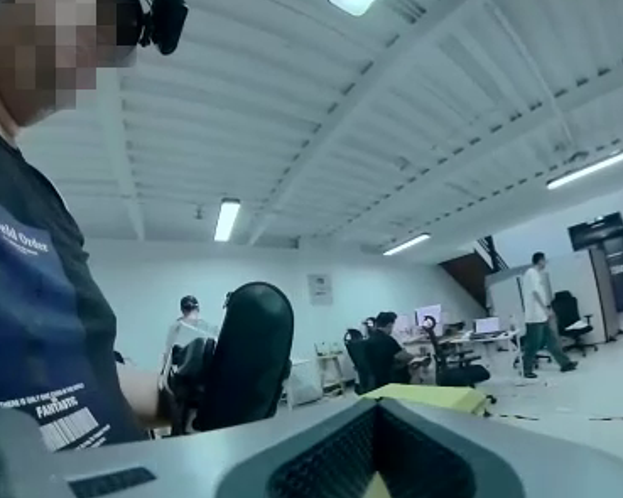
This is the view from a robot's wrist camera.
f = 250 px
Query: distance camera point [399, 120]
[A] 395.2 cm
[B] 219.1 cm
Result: [B] 219.1 cm
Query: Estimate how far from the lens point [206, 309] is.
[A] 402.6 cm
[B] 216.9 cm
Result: [A] 402.6 cm
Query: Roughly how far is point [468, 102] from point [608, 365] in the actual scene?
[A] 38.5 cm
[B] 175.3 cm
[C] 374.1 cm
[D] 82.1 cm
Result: [C] 374.1 cm
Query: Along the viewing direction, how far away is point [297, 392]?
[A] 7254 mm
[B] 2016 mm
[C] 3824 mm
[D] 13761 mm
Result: [C] 3824 mm
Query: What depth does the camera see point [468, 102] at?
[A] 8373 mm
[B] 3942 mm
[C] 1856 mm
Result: [C] 1856 mm
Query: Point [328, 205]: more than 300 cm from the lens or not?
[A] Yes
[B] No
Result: [A] Yes
